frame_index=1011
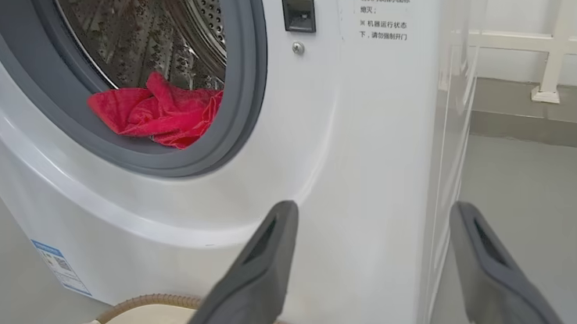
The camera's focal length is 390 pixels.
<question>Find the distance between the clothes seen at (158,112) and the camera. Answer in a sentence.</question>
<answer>Looking through the camera, the clothes seen at (158,112) are about 48.1 cm away.</answer>
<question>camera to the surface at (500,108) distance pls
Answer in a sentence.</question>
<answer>The surface at (500,108) lies at roughly 100.0 cm from the camera.</answer>
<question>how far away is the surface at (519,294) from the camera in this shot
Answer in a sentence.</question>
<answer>The picture puts the surface at (519,294) at a depth of 6.8 cm.</answer>
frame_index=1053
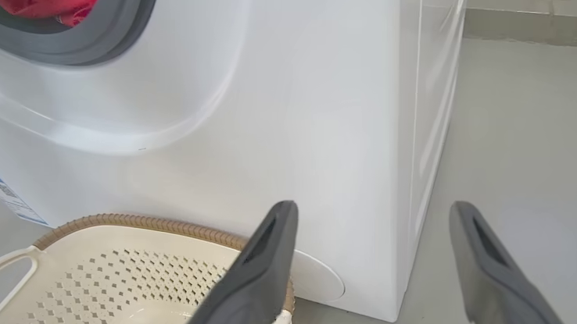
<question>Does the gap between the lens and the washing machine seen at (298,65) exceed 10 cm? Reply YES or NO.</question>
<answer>YES</answer>
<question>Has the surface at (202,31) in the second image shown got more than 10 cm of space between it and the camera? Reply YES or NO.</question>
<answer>YES</answer>
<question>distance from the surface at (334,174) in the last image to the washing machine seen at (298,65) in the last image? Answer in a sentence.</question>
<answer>The 3D distance between the surface at (334,174) in the last image and the washing machine seen at (298,65) in the last image comes to 8.6 cm.</answer>
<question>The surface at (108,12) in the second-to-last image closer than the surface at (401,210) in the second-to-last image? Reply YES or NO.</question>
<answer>NO</answer>
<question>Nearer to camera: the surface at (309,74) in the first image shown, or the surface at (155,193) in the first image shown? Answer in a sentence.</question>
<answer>Of the surface at (309,74) in the first image shown and the surface at (155,193) in the first image shown, the lower depth value goes to the surface at (309,74) in the first image shown.</answer>
